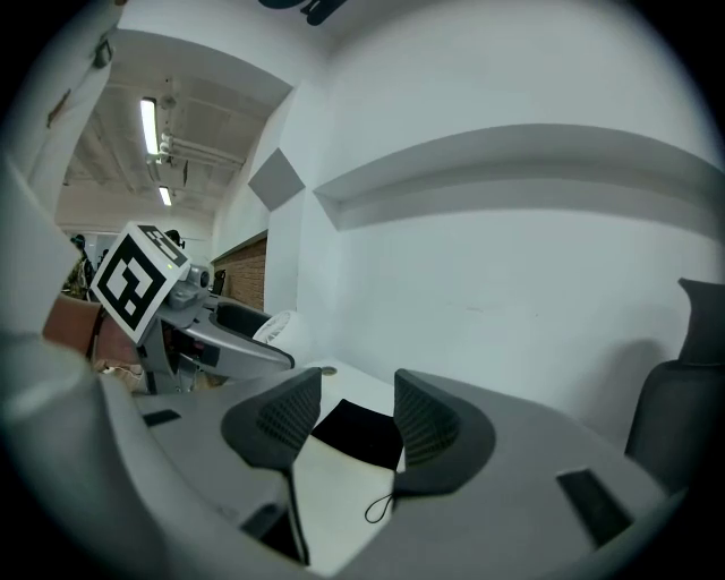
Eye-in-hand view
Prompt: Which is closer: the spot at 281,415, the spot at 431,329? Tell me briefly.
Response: It looks like the spot at 281,415 is nearer.

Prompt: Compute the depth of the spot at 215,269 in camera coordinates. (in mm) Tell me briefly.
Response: Around 3958 mm.

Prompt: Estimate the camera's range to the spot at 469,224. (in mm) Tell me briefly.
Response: The spot at 469,224 sits about 438 mm away.

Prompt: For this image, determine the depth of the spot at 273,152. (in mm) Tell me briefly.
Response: Close to 555 mm.

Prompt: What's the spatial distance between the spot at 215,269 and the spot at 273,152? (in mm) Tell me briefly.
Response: Looks like 5062 mm.

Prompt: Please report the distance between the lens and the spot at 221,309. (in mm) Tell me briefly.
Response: Maybe 163 mm.

